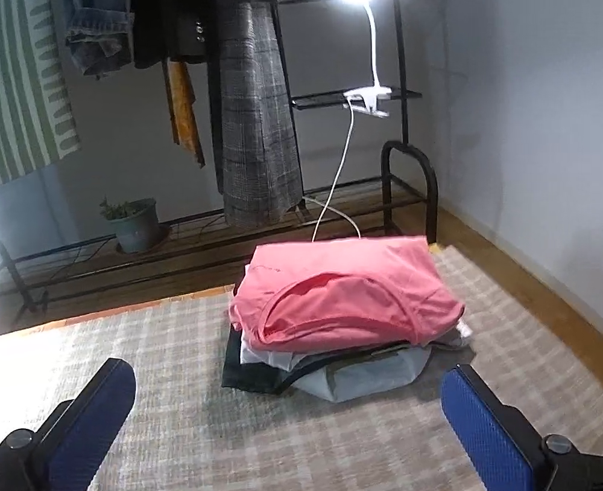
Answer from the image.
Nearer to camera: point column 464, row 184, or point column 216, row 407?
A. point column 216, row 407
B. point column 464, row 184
A

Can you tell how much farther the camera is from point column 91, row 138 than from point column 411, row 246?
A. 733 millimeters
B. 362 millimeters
A

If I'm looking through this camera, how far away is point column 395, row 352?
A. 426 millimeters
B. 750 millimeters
A

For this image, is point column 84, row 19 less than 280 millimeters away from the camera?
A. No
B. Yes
A

